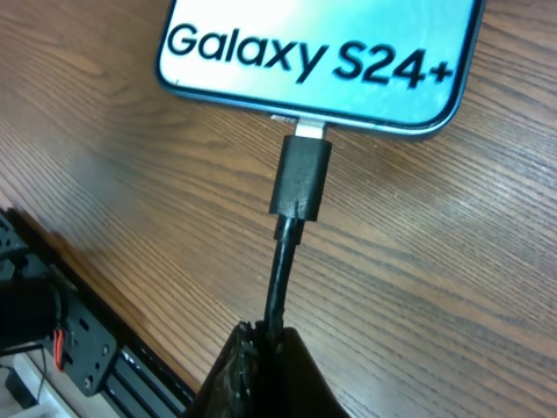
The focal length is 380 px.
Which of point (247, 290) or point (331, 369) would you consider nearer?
point (331, 369)

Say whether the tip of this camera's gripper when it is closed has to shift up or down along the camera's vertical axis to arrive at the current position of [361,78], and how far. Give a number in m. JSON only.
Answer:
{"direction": "up", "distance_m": 0.065}

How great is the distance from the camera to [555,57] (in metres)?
0.23

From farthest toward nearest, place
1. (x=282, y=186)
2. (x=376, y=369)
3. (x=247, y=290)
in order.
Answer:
1. (x=247, y=290)
2. (x=376, y=369)
3. (x=282, y=186)

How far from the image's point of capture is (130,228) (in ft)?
1.23

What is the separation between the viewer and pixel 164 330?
0.35 m

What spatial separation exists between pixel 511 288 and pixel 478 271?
2.1 cm

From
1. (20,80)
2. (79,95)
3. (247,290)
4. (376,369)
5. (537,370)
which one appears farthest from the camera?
(20,80)

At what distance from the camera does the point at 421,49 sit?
0.276 ft

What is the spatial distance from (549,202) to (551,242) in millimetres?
24

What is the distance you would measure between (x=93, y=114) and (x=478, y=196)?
380mm

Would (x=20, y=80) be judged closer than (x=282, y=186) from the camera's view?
No

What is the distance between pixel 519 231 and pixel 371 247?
0.09m

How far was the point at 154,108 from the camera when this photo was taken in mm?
368

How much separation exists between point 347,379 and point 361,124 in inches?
9.47

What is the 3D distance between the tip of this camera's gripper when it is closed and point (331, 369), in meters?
0.21

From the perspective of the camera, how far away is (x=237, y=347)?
0.257 ft

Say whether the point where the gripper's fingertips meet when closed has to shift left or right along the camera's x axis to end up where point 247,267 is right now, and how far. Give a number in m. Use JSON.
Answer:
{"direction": "left", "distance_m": 0.025}

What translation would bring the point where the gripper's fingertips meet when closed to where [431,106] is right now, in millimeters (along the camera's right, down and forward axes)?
(35, -58, -11)

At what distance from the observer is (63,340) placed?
0.37 metres

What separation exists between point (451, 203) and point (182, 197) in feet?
0.74

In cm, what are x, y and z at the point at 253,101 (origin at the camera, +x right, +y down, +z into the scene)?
(-0.6, -2.6, 9.2)

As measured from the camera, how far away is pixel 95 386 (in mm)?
346

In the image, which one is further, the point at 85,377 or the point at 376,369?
the point at 85,377

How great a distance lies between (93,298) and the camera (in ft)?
1.25

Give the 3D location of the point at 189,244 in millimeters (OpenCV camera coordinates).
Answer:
(-81, 32, 342)

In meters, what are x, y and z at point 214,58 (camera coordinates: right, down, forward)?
(-0.016, -0.037, 0.093)
